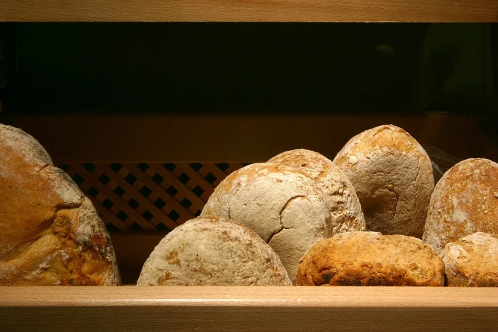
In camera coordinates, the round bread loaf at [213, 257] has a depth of 1.2m.
